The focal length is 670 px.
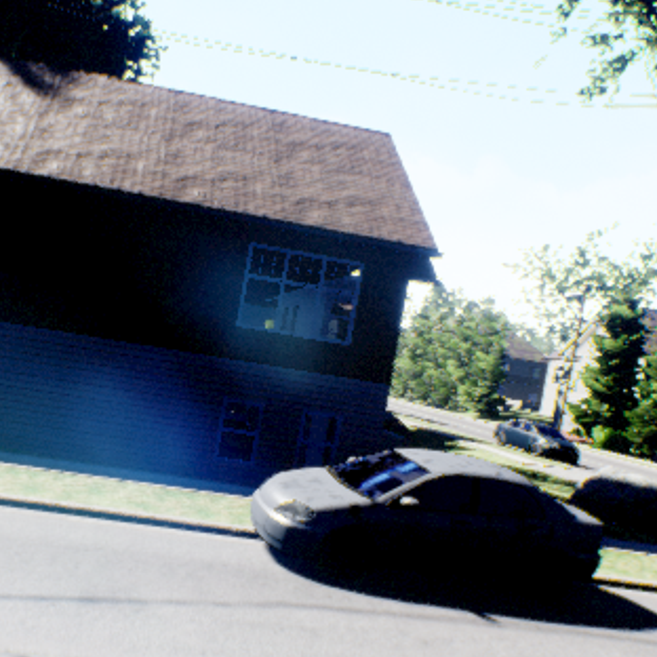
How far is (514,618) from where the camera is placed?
864 cm

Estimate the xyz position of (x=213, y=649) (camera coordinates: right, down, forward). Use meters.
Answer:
(-1.05, 2.90, 5.79)

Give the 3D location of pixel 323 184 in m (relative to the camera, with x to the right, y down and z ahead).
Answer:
(-0.29, -3.80, 18.61)

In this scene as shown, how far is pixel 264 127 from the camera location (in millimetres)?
20617

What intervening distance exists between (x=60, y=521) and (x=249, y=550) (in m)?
2.67

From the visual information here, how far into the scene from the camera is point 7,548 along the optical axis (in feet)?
23.5

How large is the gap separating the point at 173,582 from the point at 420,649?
2717 mm

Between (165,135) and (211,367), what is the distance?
6.74 metres

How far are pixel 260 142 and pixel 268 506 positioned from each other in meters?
13.2

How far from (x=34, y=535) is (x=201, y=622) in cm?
286

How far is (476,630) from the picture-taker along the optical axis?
7.85m

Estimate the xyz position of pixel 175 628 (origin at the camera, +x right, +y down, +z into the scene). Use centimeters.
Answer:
(-146, 285, 605)

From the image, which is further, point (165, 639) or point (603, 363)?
point (603, 363)

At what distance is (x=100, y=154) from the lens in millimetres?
16434

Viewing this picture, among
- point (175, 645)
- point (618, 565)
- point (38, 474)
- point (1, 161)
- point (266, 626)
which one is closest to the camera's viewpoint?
point (175, 645)

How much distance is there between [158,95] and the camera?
2037 cm

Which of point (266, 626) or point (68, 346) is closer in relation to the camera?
point (266, 626)

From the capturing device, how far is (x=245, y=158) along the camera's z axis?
18.5 m

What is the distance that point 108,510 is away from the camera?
9.27m

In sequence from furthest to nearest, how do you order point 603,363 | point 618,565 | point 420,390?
point 420,390 → point 603,363 → point 618,565

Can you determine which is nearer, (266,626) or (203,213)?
(266,626)

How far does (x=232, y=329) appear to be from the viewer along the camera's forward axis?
1630cm

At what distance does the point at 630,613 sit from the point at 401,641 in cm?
454
